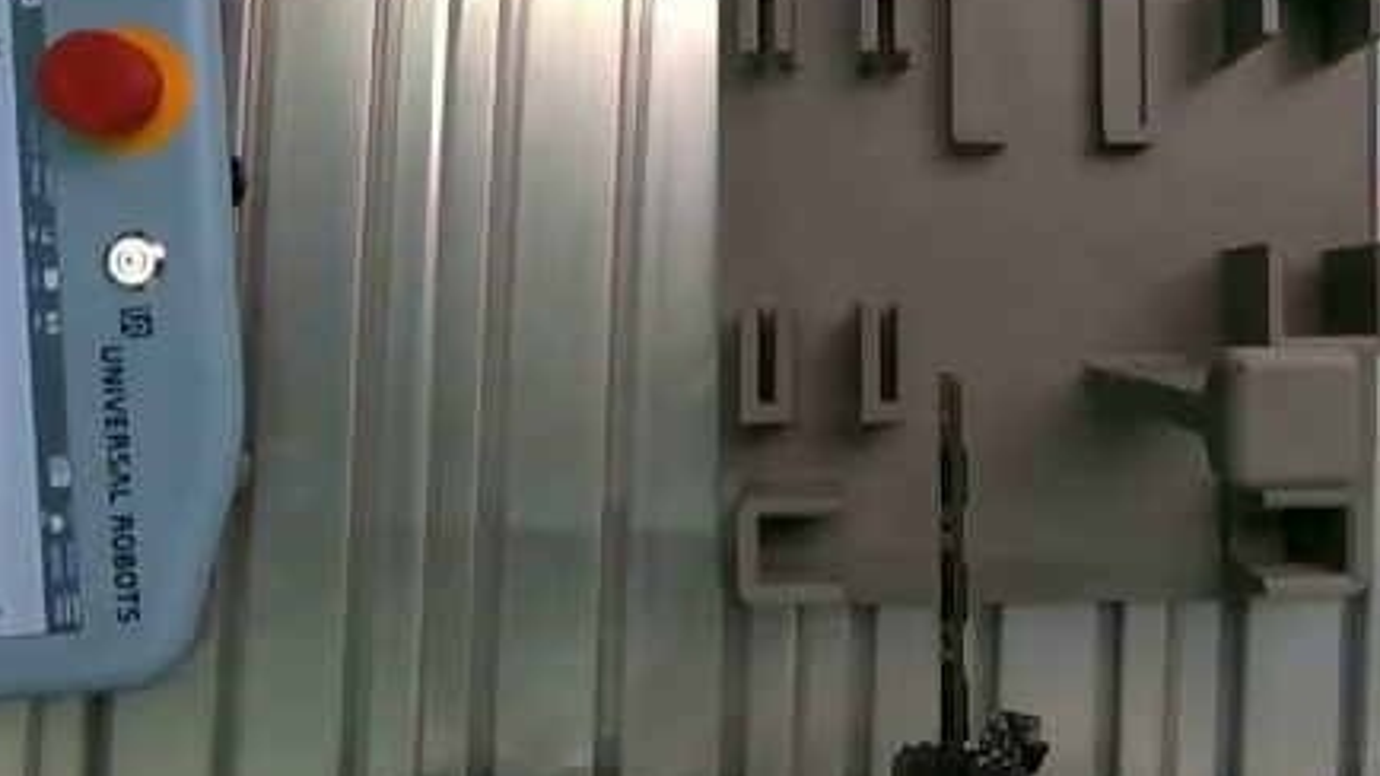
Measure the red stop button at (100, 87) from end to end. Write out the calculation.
Physical size ≈ 2.9 cm
Endpoints: (100, 30), (100, 135)
Apparent size = 135 - 30 = 105 px
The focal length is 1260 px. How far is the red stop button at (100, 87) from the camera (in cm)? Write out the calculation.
Depth = focal length * physical size / apparent size = 1260 * 2.9 / 105 = 34.8 cm
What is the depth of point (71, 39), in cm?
34.0
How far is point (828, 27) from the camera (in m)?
0.40
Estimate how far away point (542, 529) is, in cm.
39.6
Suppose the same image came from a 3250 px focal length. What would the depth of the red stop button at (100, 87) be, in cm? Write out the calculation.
Depth = focal length * physical size / apparent size = 3250 * 2.9 / 105 = 89.8 cm
